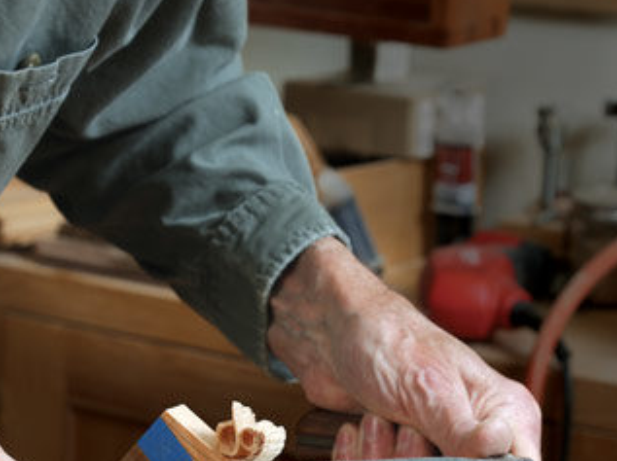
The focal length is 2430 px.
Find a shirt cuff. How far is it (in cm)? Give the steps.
Pixel: (263, 261)
Edges: (238, 347), (289, 183)
Size in the image = sqrt((289 - 238)^2 + (347 - 183)^2) = 172 px
Physical size: about 9.2 cm
Distance from the camera = focal length * physical size / size in the image = 2430 * 9.2 / 172 = 130.0 cm
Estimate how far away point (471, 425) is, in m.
1.183
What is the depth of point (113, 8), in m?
1.294
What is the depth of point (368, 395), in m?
1.229
